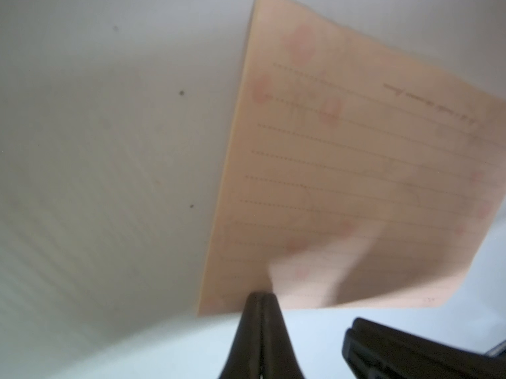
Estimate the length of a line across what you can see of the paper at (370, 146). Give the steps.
Actual size ≈ 10.0 cm
Endpoints: (296, 307), (411, 58)
Size in pixels = √((411 − 296)² + (307 − 58)²) = 274 px
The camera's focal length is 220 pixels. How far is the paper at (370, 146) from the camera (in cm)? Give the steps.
Depth = focal length × actual size / size in pixels = 220 × 10.0 / 274 = 8.0 cm
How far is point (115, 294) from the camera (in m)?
0.073
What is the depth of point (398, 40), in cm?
6.9
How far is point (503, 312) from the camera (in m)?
0.176
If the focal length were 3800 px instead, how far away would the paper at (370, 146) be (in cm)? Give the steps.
Depth = focal length × actual size / size in pixels = 3800 × 10.0 / 274 = 138.7 cm
